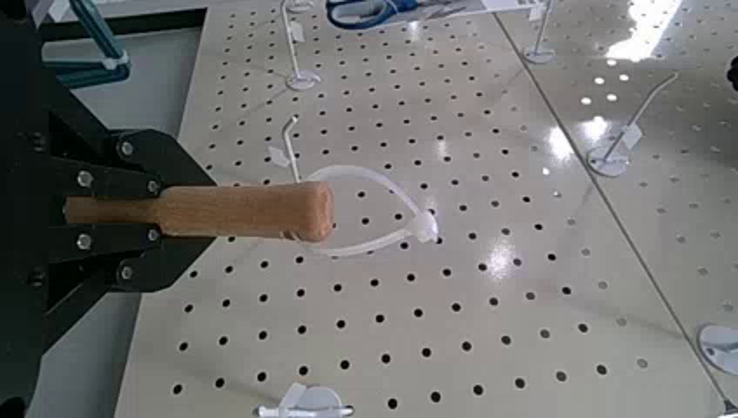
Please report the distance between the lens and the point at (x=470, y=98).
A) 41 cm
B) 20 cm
A) 41 cm
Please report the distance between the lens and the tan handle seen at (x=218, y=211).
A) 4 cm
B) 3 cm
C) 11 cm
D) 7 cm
C) 11 cm
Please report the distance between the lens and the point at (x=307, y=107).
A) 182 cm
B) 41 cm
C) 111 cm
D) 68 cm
B) 41 cm
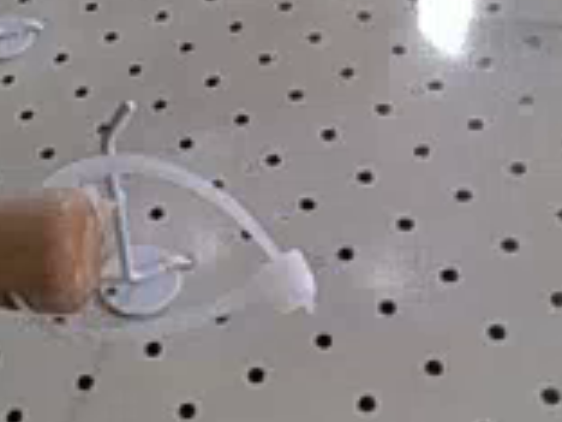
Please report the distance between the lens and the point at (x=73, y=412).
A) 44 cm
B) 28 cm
B) 28 cm
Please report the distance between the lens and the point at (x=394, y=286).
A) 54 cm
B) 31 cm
B) 31 cm
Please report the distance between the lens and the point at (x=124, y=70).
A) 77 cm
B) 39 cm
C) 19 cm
B) 39 cm
